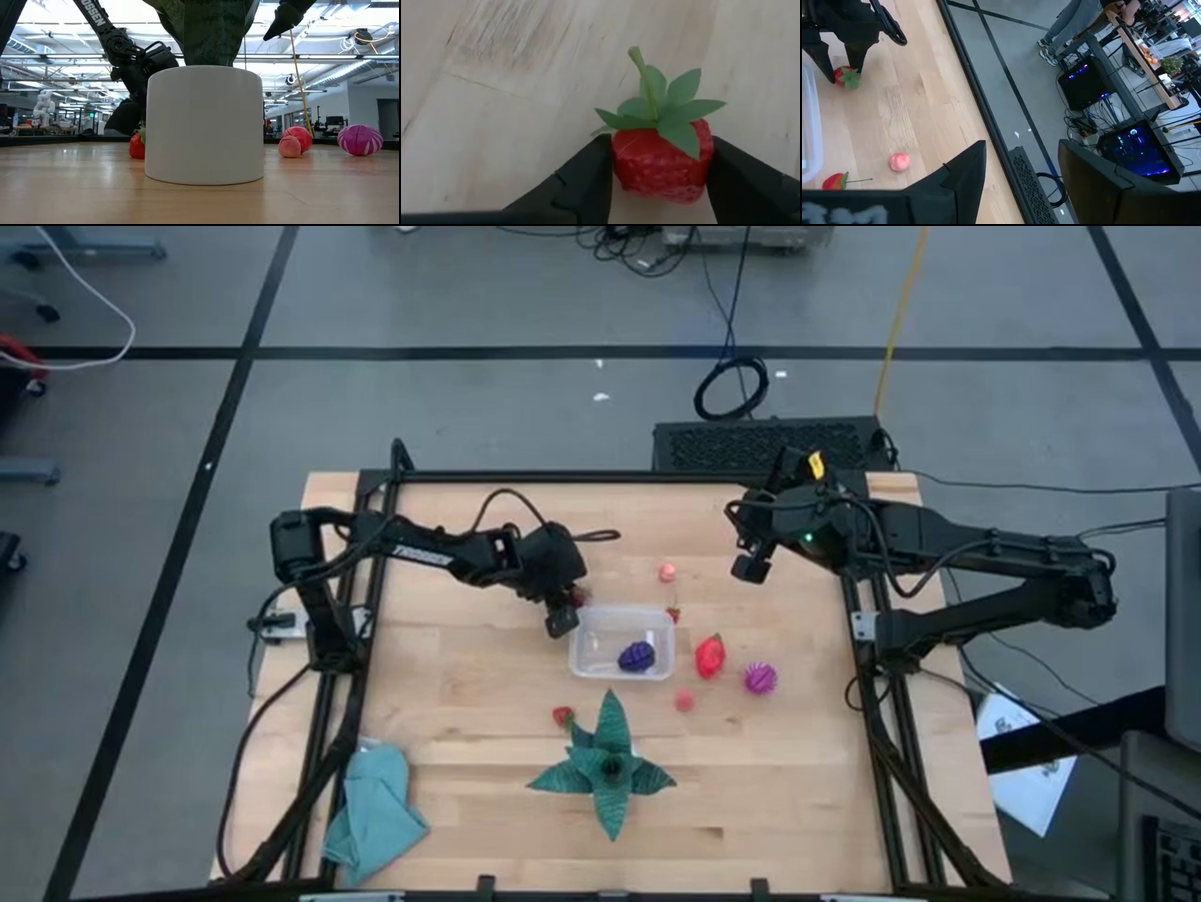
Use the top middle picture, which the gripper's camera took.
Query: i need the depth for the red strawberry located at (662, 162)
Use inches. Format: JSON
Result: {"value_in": 3.5}
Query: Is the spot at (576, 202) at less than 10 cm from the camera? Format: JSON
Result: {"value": true}
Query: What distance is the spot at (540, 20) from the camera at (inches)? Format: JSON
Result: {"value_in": 4.9}
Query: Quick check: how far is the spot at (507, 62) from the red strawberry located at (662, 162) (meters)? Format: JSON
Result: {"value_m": 0.072}
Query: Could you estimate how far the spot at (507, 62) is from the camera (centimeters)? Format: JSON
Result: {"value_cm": 12.3}
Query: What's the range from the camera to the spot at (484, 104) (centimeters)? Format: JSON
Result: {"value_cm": 12.0}
